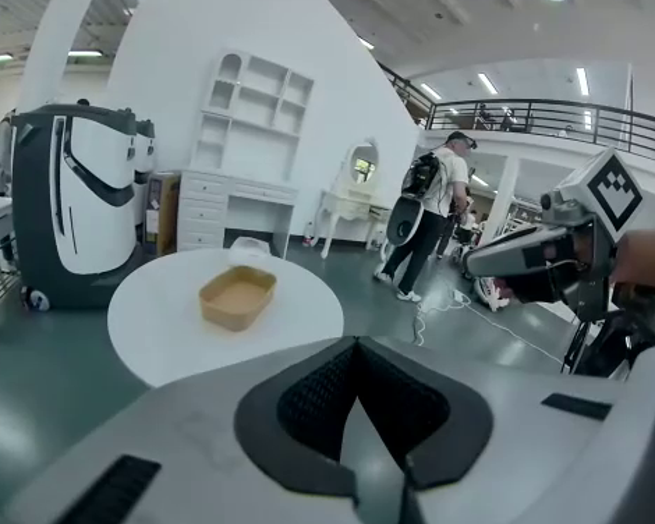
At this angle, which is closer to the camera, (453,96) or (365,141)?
(365,141)

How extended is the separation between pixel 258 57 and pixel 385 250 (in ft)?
9.282

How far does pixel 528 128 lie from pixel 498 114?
1.296 meters

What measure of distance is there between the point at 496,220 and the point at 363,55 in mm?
3638

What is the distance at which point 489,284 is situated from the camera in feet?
7.039

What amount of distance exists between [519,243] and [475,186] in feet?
23.478

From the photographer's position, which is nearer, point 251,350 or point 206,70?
point 251,350

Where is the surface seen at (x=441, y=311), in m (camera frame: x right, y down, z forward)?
(1.131, 0.525, 1.942)

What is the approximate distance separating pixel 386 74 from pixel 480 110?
8.299 ft

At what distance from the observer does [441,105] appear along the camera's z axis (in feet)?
14.061

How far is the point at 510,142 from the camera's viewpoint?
9.148 ft

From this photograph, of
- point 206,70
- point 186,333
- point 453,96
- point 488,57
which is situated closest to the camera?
point 186,333

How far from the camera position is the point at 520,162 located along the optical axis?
108.75 inches

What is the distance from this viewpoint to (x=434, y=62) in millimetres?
4137

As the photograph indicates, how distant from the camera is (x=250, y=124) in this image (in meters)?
1.805

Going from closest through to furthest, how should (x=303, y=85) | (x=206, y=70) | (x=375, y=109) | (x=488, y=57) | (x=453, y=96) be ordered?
(x=206, y=70)
(x=303, y=85)
(x=375, y=109)
(x=488, y=57)
(x=453, y=96)

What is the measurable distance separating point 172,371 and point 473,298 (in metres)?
2.993

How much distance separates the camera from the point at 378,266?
101.87 inches

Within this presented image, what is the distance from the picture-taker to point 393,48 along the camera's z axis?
4.356 m

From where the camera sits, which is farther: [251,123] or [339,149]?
[339,149]

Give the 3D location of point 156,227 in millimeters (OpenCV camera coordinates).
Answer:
(-1383, -237, 1465)

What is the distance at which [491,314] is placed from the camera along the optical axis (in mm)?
2076

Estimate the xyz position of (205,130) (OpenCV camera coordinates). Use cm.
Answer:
(-123.3, -124.7, 170.2)
